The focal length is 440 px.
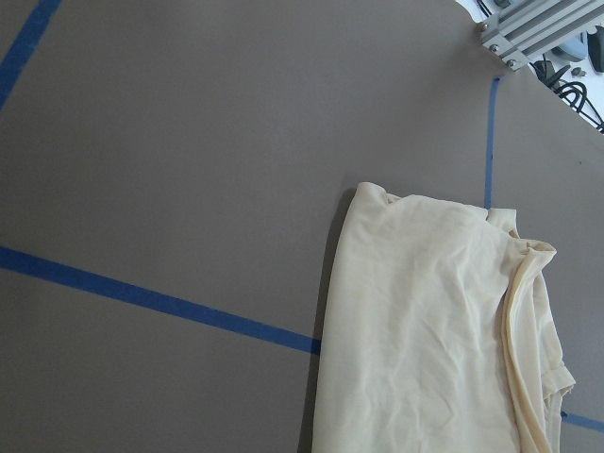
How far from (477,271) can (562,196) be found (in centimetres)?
23.6

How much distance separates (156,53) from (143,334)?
0.175m

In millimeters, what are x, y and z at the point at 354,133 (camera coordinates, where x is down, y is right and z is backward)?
(-79, 43, -362)

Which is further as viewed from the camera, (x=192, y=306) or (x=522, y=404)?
(x=522, y=404)

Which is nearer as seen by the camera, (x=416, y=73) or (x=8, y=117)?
(x=8, y=117)

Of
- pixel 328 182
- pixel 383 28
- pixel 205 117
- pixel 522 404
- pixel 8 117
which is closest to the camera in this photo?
pixel 8 117

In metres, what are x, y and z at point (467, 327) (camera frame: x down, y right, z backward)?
(0.081, 0.136, -0.361)

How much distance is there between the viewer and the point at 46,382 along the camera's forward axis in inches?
8.30

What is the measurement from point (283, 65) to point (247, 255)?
0.153 meters

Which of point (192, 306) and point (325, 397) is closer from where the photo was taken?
point (192, 306)

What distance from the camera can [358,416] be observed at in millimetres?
296

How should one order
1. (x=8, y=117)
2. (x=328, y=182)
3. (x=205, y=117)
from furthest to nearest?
(x=328, y=182) > (x=205, y=117) > (x=8, y=117)

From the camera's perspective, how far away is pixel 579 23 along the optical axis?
0.451m

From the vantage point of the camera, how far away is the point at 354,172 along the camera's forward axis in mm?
353

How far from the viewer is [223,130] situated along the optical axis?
0.294 meters

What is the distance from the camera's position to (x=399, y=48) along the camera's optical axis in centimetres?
41.9

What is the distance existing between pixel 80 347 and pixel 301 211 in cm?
16.3

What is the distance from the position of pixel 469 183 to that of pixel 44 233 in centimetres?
36.7

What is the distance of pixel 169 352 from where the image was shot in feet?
0.802

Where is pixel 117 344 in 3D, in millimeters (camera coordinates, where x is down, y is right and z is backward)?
(61, -97, -231)

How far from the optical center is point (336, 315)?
0.308m

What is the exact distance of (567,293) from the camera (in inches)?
19.21

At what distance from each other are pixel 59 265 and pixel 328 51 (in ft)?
0.865
